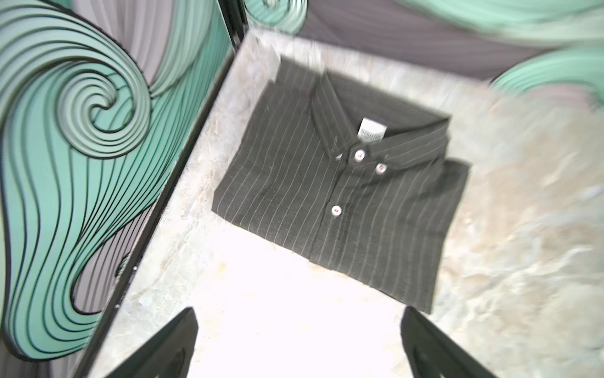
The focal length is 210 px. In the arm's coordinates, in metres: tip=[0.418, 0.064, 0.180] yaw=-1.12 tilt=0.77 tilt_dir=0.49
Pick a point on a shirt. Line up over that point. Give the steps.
Shirt: at (355, 203)
Where the gripper would land: (301, 284)
Error right in the picture ≈ 0.067 m
Error up in the picture ≈ 0.086 m
Picture right, in the arm's axes = (cos(yaw), sin(yaw)) = (cos(-1.12), sin(-1.12)) = (0.436, -0.900)
Picture up, in the arm's axes = (-sin(yaw), cos(yaw)) = (0.900, 0.436)
Move = error right · picture right + error up · picture up = 0.067 · (0.436, -0.900) + 0.086 · (0.900, 0.436) = (0.107, -0.023) m
New position = tip + move = (0.418, 0.064) + (0.107, -0.023) = (0.525, 0.041) m
Length of the move = √(0.107² + (-0.023)²) = 0.109 m
Already lined up (within 0.02 m)? 0.109 ≥ 0.02, so no
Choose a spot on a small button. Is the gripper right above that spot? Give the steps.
Small button: at (359, 155)
Where the gripper would land: (301, 284)
Error right in the picture ≈ 0.076 m
Error up in the picture ≈ 0.145 m
Picture right, in the arm's axes = (cos(yaw), sin(yaw)) = (cos(-1.12), sin(-1.12)) = (0.436, -0.900)
Picture up, in the arm's axes = (-sin(yaw), cos(yaw)) = (0.900, 0.436)
Move = error right · picture right + error up · picture up = 0.076 · (0.436, -0.900) + 0.145 · (0.900, 0.436) = (0.164, -0.005) m
New position = tip + move = (0.418, 0.064) + (0.164, -0.005) = (0.582, 0.059) m
Length of the move = √(0.164² + (-0.005)²) = 0.164 m
Lined up (within 0.02 m)? 0.164 ≥ 0.02, so no
